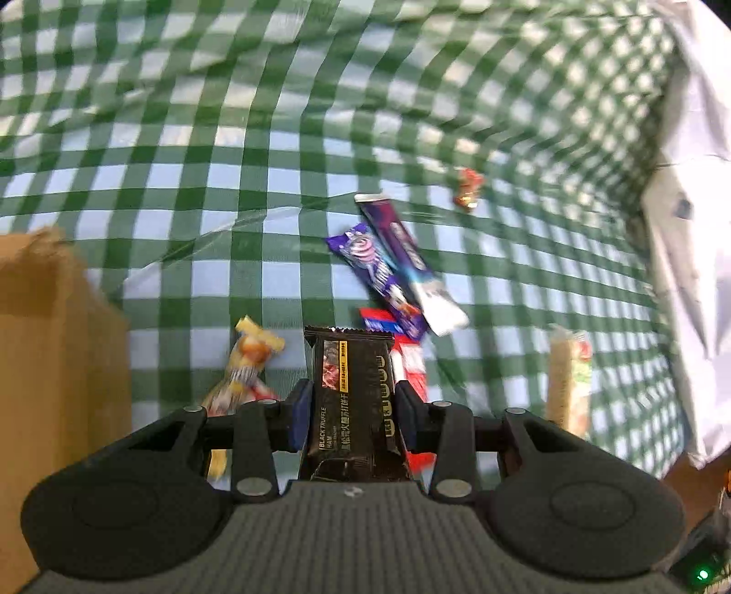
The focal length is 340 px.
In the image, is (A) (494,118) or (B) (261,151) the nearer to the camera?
(B) (261,151)

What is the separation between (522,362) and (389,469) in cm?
29.4

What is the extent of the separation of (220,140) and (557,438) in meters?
0.366

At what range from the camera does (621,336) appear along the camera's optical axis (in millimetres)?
446

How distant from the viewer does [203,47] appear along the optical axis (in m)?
0.240

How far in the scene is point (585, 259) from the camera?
1.537 ft

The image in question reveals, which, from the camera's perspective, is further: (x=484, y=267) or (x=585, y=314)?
(x=585, y=314)

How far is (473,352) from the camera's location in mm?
323

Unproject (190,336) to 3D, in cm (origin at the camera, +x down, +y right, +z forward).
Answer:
(2.4, -12.7, 23.9)

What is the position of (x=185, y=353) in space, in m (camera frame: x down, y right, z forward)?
(0.037, -0.129, 0.233)

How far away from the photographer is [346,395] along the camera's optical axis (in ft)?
0.426

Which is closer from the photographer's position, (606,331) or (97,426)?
(97,426)

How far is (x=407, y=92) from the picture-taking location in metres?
0.354

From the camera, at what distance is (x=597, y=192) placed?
56.1 centimetres

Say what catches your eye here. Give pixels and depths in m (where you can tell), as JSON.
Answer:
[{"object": "cardboard box", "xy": [46, 365]}, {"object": "green-and-white checked cloth", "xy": [273, 182], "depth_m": 0.309}, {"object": "ham snack pack", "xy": [352, 392], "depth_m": 0.131}]

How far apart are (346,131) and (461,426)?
36.7 centimetres

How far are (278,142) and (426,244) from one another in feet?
0.634

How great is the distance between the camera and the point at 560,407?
9.02 inches
